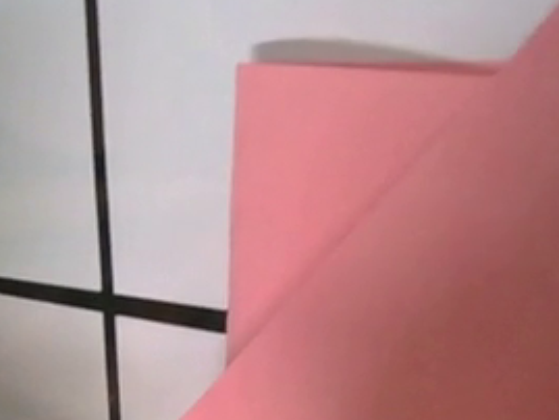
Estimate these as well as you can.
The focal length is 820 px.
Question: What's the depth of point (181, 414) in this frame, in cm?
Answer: 13.9cm

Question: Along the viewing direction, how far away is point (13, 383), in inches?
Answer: 7.0in

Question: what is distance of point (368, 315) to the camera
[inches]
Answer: 4.3in

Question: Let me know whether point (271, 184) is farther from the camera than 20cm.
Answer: no

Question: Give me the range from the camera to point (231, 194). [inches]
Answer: 5.0in

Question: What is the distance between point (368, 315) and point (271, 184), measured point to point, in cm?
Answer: 2.5cm

